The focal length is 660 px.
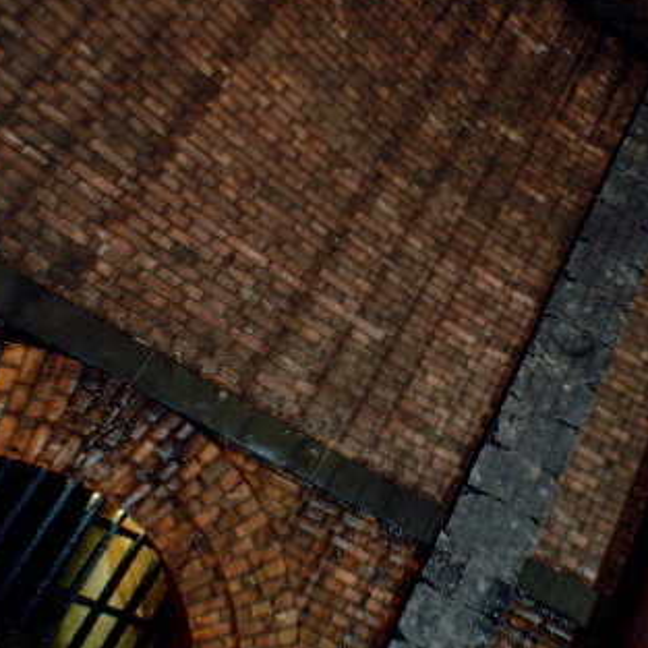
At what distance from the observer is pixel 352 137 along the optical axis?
5.28m

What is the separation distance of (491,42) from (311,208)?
236 cm

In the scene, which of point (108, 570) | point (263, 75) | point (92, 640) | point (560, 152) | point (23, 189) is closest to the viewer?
point (23, 189)

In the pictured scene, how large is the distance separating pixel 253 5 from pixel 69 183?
187cm

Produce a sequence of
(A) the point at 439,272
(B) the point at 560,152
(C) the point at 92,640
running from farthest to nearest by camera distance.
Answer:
1. (C) the point at 92,640
2. (B) the point at 560,152
3. (A) the point at 439,272

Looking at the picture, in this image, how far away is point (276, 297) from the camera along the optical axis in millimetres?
5030

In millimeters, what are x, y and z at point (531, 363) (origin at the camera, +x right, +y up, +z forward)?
(1677, -313, 5147)

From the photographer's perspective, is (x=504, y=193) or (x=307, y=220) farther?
(x=504, y=193)

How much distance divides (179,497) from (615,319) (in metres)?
3.63

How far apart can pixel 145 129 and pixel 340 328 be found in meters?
1.94

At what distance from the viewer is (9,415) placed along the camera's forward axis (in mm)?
4430

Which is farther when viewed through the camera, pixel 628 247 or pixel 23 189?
pixel 628 247

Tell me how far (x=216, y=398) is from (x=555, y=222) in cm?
322

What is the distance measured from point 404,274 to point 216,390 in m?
1.71

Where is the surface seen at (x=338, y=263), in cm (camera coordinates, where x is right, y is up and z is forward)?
(14, 47, 519)

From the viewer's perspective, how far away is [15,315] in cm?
432

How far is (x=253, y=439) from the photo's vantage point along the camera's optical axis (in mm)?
4811

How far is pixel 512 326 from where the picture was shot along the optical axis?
5396 mm

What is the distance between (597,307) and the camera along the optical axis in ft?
17.3

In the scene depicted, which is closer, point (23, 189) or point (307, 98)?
point (23, 189)

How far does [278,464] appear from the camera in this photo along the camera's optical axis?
15.9 ft

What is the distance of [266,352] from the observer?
4989 millimetres

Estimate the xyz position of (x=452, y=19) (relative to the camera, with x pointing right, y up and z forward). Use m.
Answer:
(1.14, 2.68, 5.63)
